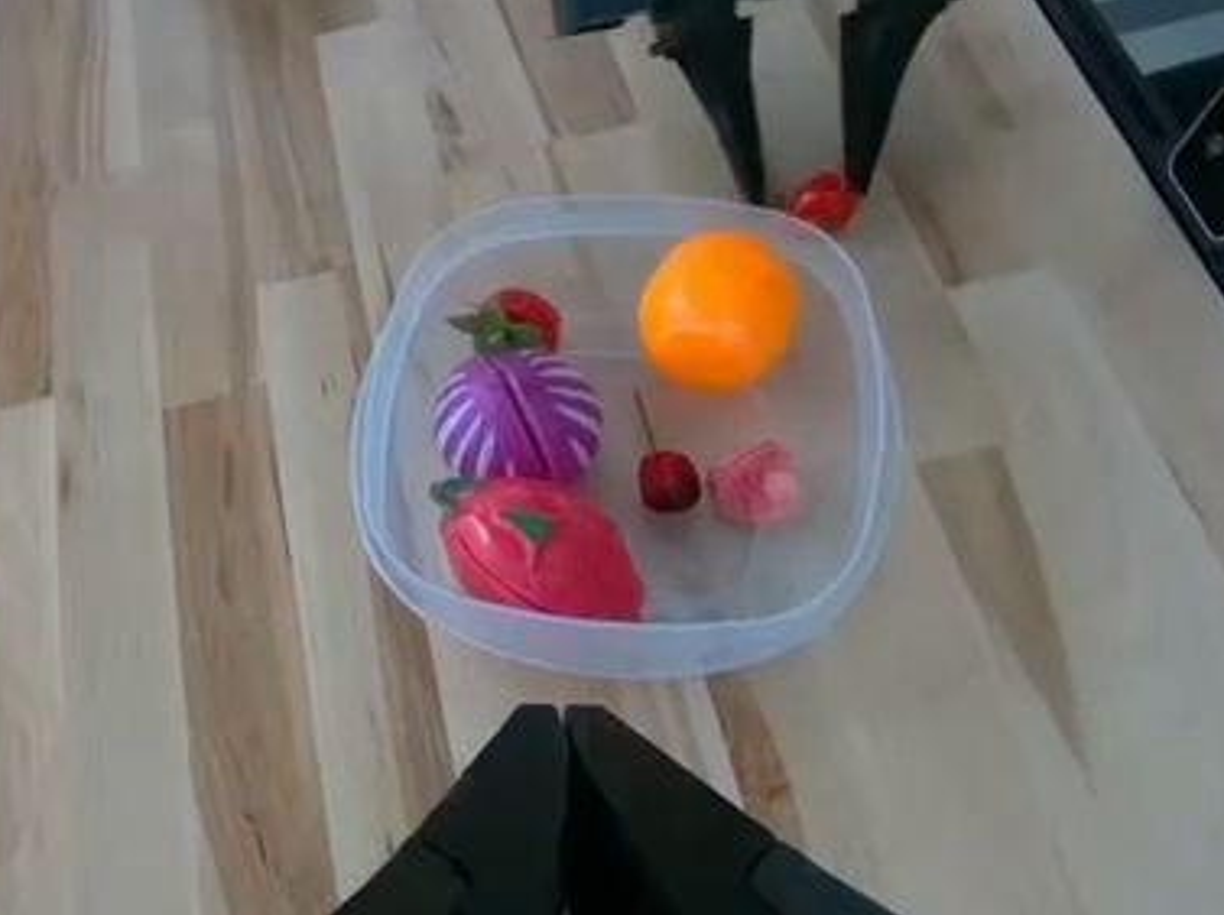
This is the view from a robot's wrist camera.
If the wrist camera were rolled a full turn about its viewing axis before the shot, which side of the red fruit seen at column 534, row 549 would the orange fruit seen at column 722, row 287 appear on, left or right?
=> right
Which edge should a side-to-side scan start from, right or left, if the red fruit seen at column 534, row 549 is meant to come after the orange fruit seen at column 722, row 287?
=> right
